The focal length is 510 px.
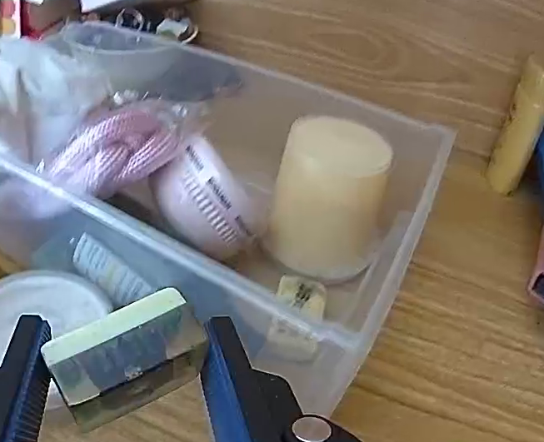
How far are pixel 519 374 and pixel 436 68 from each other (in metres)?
0.24

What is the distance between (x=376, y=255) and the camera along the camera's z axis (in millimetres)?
282

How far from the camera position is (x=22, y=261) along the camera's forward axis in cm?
24.2

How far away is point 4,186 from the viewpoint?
0.670 ft

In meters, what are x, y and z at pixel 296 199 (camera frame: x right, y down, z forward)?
(0.012, -0.010, 0.248)

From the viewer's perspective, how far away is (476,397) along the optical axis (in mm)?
235

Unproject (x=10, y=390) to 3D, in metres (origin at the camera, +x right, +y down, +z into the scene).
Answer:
(-0.044, 0.030, 0.078)

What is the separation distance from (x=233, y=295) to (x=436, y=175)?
11.9cm

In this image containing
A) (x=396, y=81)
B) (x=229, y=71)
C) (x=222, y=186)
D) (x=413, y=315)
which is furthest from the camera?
(x=396, y=81)

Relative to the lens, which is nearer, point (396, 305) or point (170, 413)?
point (170, 413)

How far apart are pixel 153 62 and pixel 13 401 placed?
28.9 cm

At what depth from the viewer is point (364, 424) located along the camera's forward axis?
21.6cm

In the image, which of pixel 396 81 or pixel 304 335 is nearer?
pixel 304 335

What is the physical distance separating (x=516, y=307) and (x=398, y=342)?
9.2 centimetres

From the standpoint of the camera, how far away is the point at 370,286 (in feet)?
0.88

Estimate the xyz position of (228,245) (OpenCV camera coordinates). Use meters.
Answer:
(-0.020, 0.011, 0.239)

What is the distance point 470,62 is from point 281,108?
0.18 metres

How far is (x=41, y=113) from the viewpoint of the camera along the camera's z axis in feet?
0.68

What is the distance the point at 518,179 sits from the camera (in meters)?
0.36

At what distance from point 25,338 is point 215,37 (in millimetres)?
378

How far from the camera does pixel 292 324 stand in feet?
0.52

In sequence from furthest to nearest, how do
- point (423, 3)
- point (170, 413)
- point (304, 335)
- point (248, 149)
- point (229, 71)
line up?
point (423, 3) → point (248, 149) → point (229, 71) → point (170, 413) → point (304, 335)
